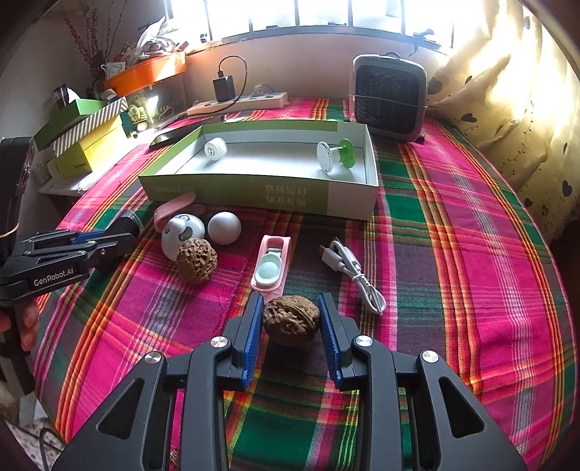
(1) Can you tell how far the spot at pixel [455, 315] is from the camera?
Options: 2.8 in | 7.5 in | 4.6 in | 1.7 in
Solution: 4.6 in
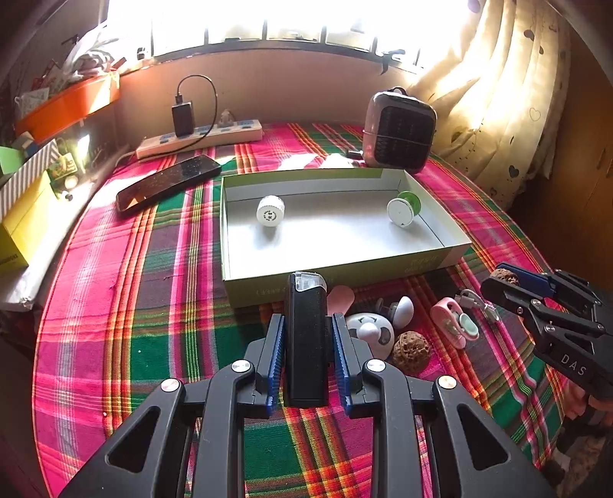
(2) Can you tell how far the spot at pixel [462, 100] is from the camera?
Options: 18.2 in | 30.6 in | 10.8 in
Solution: 18.2 in
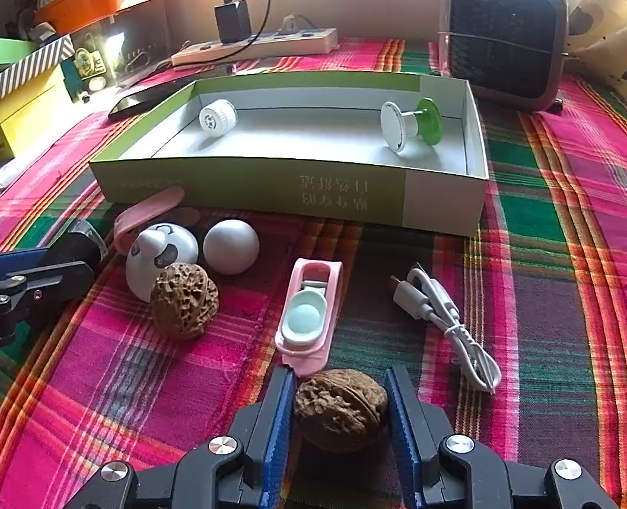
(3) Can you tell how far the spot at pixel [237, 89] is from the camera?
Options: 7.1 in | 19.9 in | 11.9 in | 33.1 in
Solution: 11.9 in
